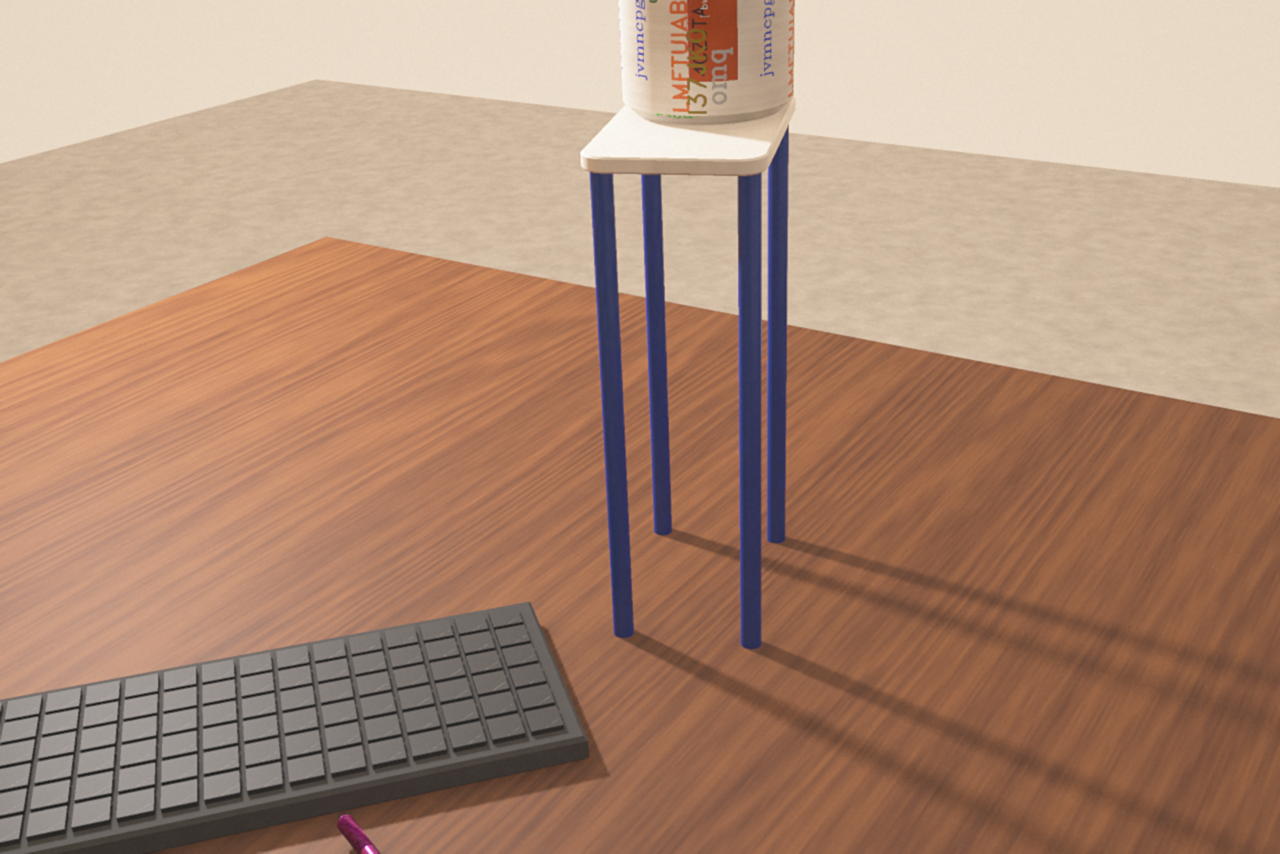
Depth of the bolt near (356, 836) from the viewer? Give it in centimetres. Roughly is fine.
roughly 62cm
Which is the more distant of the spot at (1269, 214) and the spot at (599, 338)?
the spot at (1269, 214)
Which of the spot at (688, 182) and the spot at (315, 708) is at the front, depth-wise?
the spot at (315, 708)
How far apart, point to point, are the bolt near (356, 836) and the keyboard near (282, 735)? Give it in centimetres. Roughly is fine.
roughly 9cm
